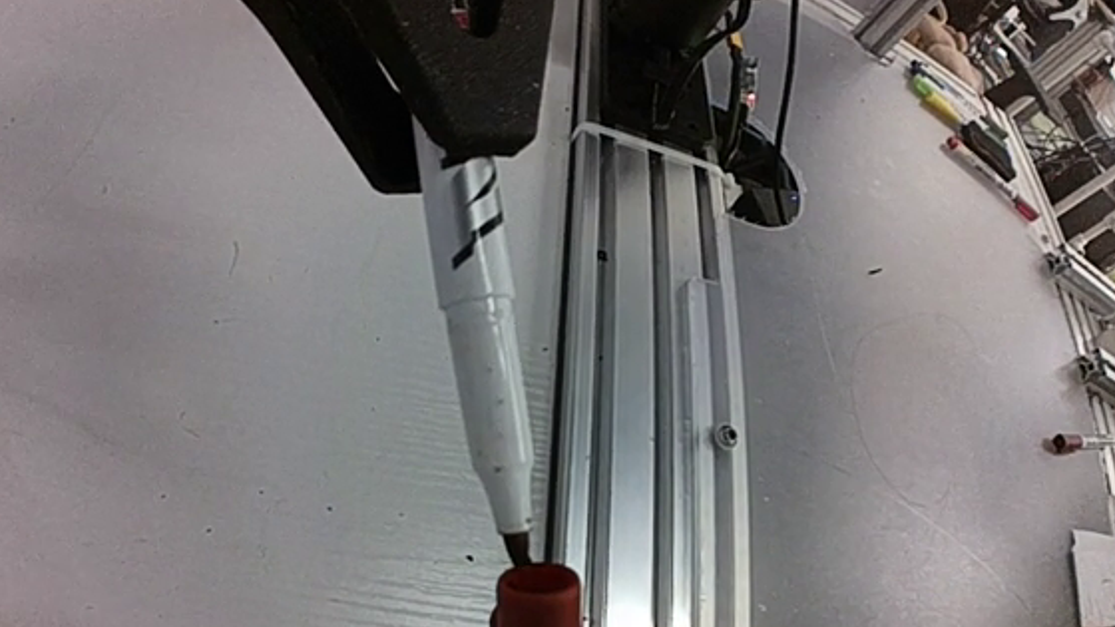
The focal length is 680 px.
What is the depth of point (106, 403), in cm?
22.5
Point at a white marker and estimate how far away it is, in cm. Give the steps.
Pixel: (458, 194)
Edges: (457, 164), (514, 562)
Apparent size = sqrt((514 - 457)^2 + (562 - 164)^2) = 402 px
Physical size: about 5.3 cm
Distance from the camera = focal length * physical size / apparent size = 680 * 5.3 / 402 = 9.0 cm
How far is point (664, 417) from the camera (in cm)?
30.4
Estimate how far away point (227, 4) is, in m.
0.314
